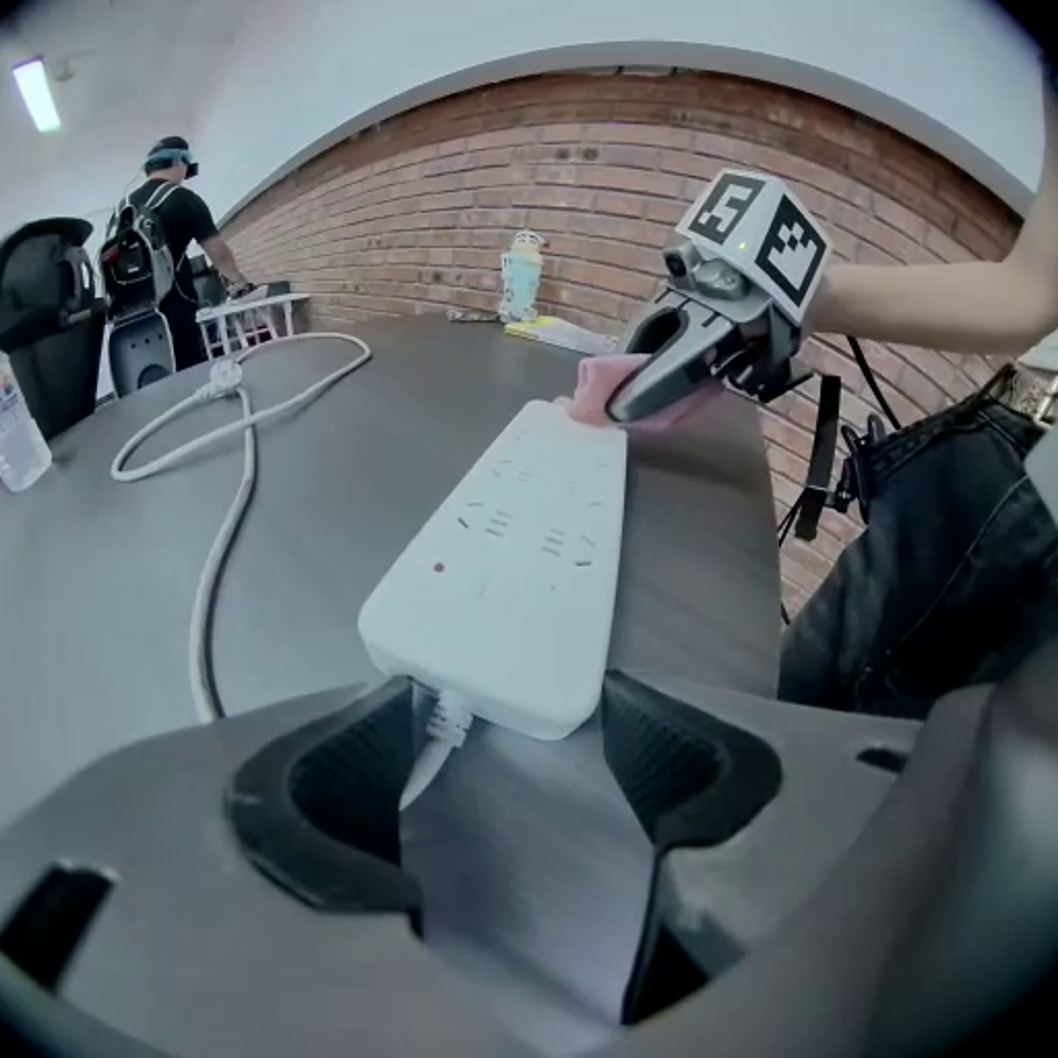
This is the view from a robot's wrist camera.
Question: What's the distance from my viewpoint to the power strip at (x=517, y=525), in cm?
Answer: 13.9 centimeters or so.

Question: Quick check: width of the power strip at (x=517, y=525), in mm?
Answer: Around 83 millimeters across.

